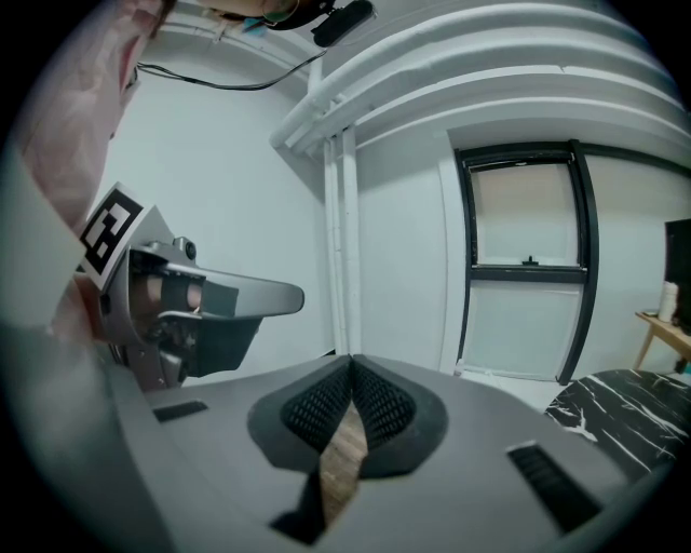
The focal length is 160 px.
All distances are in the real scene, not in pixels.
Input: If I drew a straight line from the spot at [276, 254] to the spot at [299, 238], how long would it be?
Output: 0.24 metres
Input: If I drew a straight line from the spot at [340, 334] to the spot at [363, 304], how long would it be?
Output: 0.30 metres
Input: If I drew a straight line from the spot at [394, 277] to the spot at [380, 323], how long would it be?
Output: 0.38 metres
